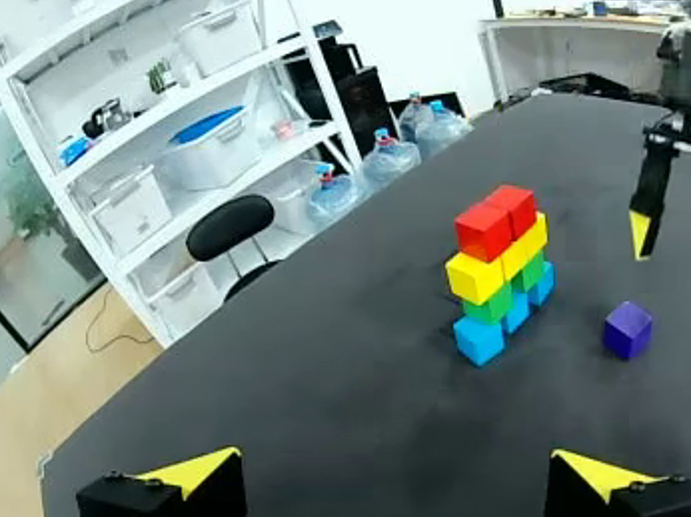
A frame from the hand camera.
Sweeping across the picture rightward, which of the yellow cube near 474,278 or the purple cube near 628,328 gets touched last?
the purple cube
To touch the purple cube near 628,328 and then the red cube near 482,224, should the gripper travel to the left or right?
left
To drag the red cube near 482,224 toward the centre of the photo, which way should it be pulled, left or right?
left
